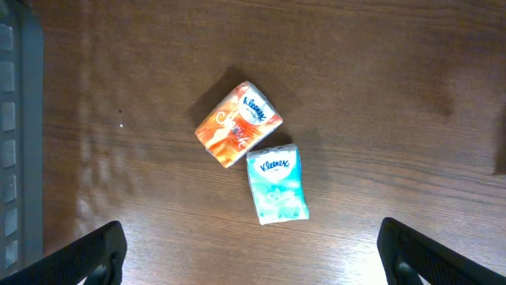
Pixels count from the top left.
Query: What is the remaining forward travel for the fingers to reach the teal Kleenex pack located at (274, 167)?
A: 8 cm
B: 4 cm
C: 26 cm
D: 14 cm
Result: D: 14 cm
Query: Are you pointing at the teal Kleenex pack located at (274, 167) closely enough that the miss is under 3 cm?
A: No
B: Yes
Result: A: No
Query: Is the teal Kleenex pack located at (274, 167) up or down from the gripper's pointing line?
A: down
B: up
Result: A: down
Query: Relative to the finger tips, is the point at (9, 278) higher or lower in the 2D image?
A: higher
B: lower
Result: B: lower
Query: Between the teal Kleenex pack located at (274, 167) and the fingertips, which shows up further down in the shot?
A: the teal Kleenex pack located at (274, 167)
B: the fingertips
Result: B: the fingertips
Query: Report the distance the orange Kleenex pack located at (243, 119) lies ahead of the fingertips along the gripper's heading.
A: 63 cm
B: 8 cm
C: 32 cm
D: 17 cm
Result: D: 17 cm
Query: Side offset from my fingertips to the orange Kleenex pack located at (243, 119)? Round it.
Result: left by 1 cm
